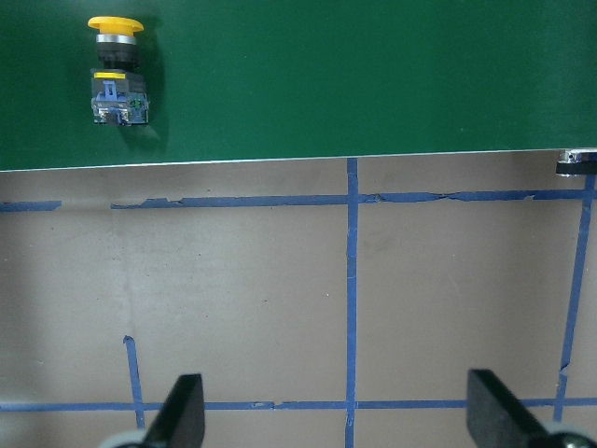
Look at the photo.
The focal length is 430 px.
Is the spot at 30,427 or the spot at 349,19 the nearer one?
the spot at 349,19

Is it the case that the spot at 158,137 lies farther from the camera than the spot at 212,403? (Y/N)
N

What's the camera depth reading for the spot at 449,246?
0.449 metres

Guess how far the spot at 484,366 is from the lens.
0.479 metres

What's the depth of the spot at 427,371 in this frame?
0.482 metres

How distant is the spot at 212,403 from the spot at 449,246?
0.319 metres

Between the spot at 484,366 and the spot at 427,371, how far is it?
0.063 metres

